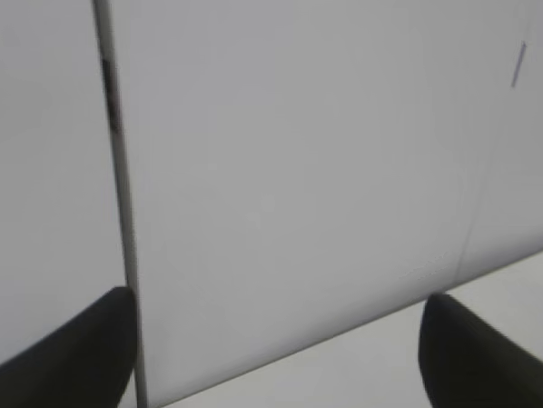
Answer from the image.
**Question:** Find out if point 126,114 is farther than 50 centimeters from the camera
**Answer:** no

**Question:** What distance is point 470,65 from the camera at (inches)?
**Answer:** It's roughly 14.4 inches from the lens.

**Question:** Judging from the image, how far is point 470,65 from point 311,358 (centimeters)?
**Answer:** ~29.2 centimeters

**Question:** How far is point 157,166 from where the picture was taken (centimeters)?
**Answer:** 25.3 centimeters.

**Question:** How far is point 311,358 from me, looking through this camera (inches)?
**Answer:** That's 16.6 inches.

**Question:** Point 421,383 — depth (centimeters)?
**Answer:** 40.7 centimeters or so.

